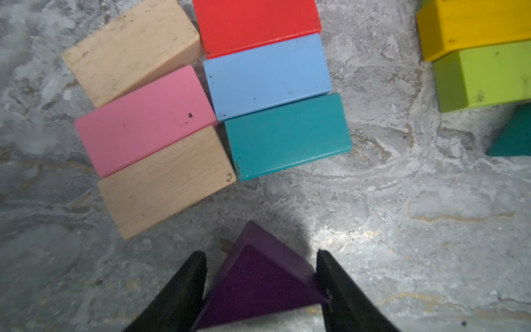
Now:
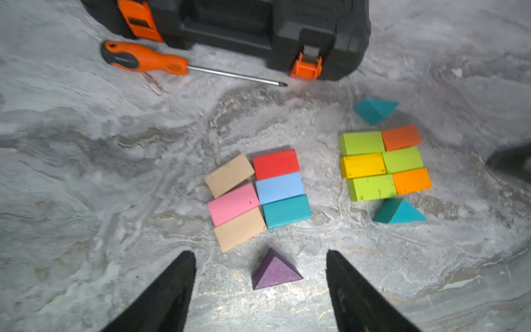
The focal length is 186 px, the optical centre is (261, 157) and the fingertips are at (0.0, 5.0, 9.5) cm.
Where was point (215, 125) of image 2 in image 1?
out of view
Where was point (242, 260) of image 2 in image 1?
[186, 251]
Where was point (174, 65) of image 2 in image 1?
out of view
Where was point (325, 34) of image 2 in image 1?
out of view
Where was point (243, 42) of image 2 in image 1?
out of view
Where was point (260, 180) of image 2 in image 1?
[215, 58]
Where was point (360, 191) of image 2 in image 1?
[476, 80]
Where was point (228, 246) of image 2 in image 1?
[140, 224]
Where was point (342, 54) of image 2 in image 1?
out of view
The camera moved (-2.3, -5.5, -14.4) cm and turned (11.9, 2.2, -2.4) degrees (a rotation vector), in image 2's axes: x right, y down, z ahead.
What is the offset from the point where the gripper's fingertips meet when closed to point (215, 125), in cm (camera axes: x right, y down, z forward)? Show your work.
Match in image 1: out of view, so can't triangulate
Estimated depth ≈ 26.5 cm
Right of the camera ≈ -6.5 cm
Down from the camera ≈ -4.2 cm
Offset = (right, down, depth) − fingertips = (-6.5, -4.2, 26.5) − (0.0, 5.0, 9.5) = (-6.5, -9.2, 17.0) cm
If I closed now, would that point be between the fingertips? no
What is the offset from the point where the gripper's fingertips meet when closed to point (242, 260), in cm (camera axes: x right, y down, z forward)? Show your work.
Match in image 1: (186, 251)
Lens distortion: small
Without the rotation = (186, 251) rotated by (-11.9, -2.2, 2.4) degrees = (161, 304)
Disparity in x = 161 − 242 = -81 px
Pixels from centre = 161 − 261 = -100 px
Depth = (focal length × move right − pixels from centre × move ahead) ÷ disparity = (186 × (-2.3) − (-100) × (-14.4)) ÷ (-81) = (-427.8 − 1440) ÷ (-81) = -1867.8 ÷ (-81) = 23.1 cm
Right of the camera ≈ -2.4 cm
Down from the camera ≈ 12.1 cm
Offset = (right, down, depth) − fingertips = (-2.4, 12.1, 23.1) − (0.0, 5.0, 9.5) = (-2.4, 7.1, 13.6) cm
If I closed now, would that point be between the fingertips? no
